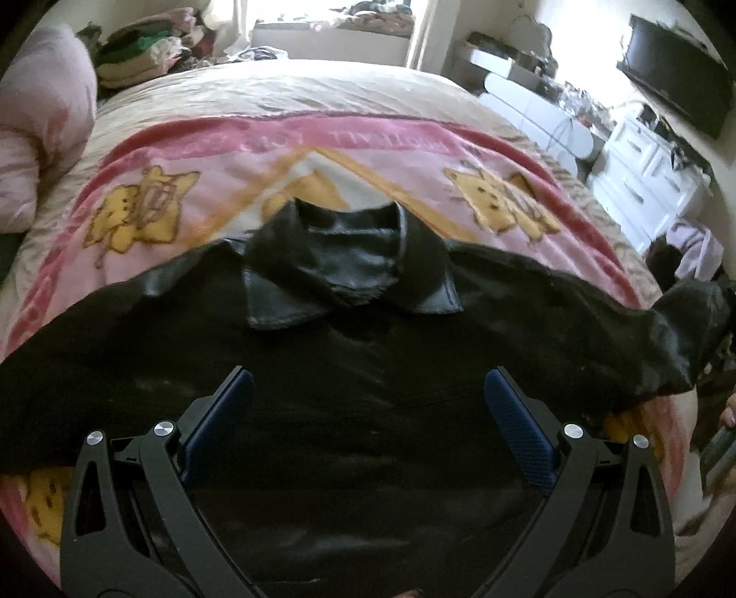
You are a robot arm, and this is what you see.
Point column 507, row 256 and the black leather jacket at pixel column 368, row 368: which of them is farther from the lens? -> Point column 507, row 256.
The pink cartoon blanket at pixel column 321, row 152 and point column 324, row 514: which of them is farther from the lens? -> The pink cartoon blanket at pixel column 321, row 152.
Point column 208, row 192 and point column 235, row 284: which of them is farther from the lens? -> Point column 208, row 192.
